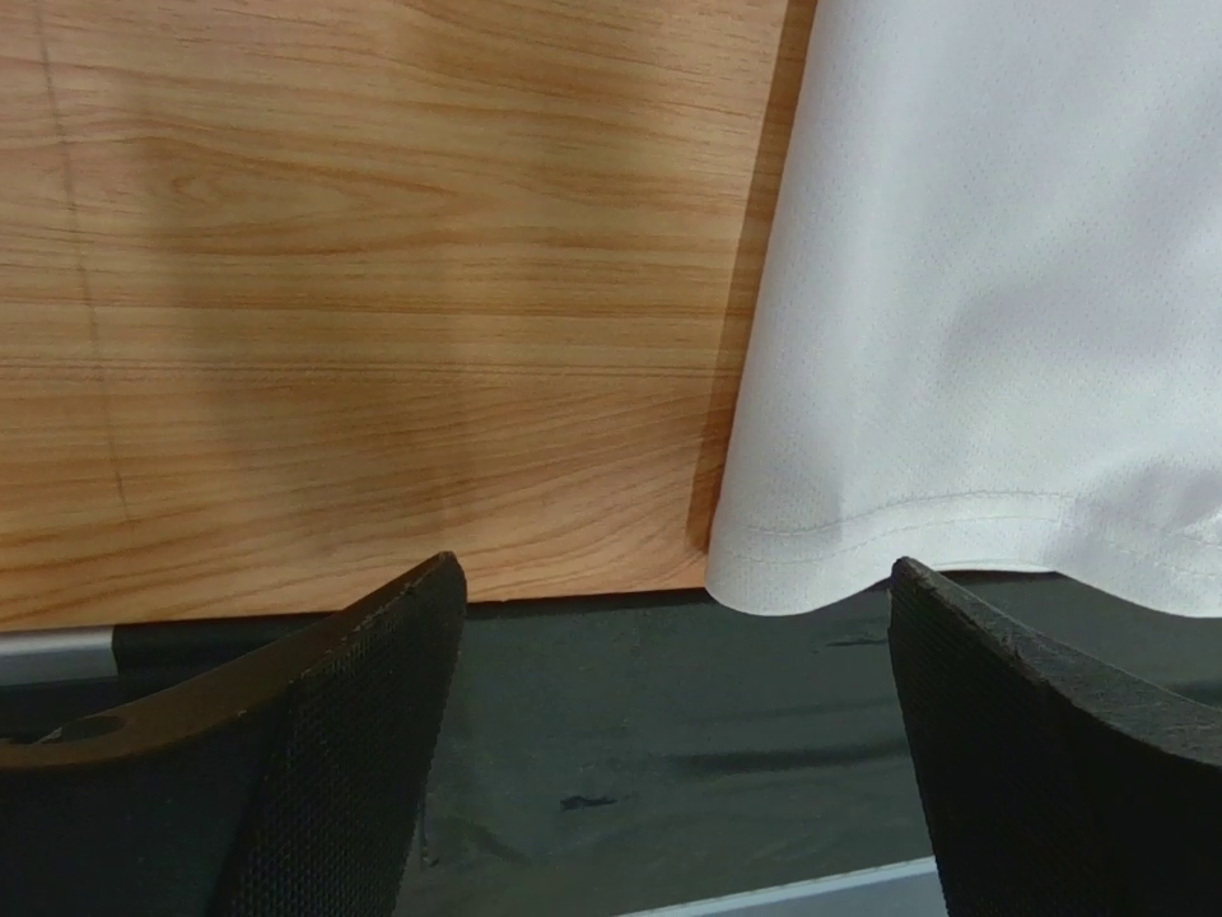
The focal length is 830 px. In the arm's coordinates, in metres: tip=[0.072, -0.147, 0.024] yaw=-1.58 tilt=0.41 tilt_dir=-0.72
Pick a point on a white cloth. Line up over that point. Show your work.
White cloth: pixel (1100, 186)
Spot straight below the gripper: (645, 503)
Offset right in the image ≈ 0.088 m
Offset up in the image ≈ 0.058 m
Image right, in the arm's axes = (cos(yaw), sin(yaw)) = (cos(-1.58), sin(-1.58)) = (-0.009, -1.000)
Image up, in the arm's axes = (-sin(yaw), cos(yaw)) = (1.000, -0.009)
Move = offset right × image right + offset up × image up = 0.088 × (-0.009, -1.000) + 0.058 × (1.000, -0.009) = (0.057, -0.089) m
Target = tip + move = (0.072, -0.147) + (0.057, -0.089) = (0.129, -0.236) m
Length of the move = √(0.057² + (-0.089)²) = 0.106 m
Already lined up (within 0.02 m)? 0.106 ≥ 0.02, so no
